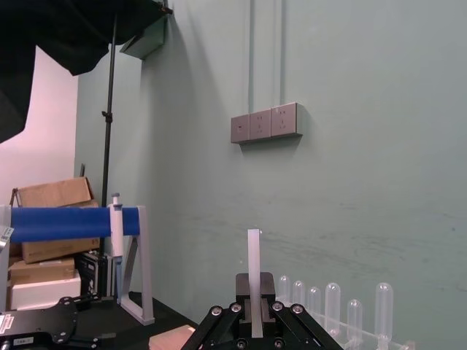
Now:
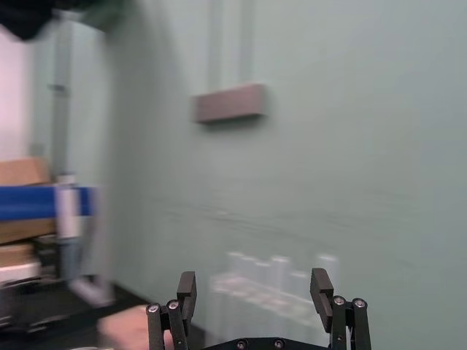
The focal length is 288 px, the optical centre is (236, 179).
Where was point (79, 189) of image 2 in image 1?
[126, 210]
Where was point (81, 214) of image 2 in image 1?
[127, 234]
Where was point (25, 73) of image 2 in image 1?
[75, 101]
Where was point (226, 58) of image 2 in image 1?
[262, 80]
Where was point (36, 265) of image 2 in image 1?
[78, 280]
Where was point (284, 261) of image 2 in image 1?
[335, 288]
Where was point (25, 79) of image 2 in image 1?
[74, 107]
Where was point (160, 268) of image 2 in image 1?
[198, 287]
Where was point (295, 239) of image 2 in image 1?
[337, 261]
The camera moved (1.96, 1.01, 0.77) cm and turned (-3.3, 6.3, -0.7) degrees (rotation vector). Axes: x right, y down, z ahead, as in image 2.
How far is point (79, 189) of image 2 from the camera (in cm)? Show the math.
Same point in image 1: (126, 210)
Lens distortion: small
Without the rotation = (126, 210) rotated by (3.3, -6.3, 0.7) degrees = (88, 193)
Shift in x = 88 − 79 = 9 px, too small to triangulate
Depth ≈ 66.5 cm
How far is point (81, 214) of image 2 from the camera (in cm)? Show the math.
Same point in image 1: (127, 234)
Lens distortion: small
Without the rotation = (127, 234) rotated by (3.3, -6.3, 0.7) degrees = (90, 218)
Shift in x = 90 − 81 = 9 px, too small to triangulate
Depth ≈ 66.2 cm
